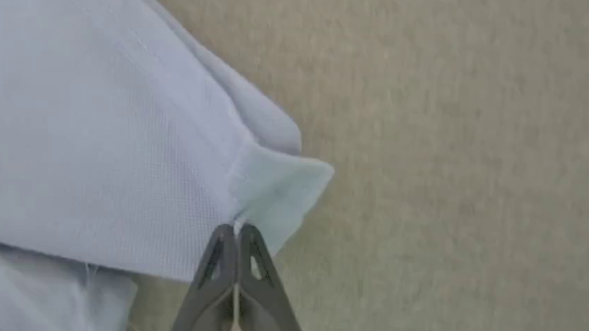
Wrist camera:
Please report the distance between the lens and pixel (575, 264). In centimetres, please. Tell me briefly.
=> Pixel (575, 264) sits about 16.2 cm away.
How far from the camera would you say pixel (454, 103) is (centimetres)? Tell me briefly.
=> 16.2 cm.
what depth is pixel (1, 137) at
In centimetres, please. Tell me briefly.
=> I'd say 14.1 cm.
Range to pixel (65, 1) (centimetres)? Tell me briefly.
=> The depth is 14.8 cm.
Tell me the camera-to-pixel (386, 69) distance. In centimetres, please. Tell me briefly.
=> About 16.0 cm from the camera.
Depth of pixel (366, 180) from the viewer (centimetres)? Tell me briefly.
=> It's about 15.2 cm away.
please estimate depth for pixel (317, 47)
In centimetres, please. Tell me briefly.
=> I'd say 15.8 cm.
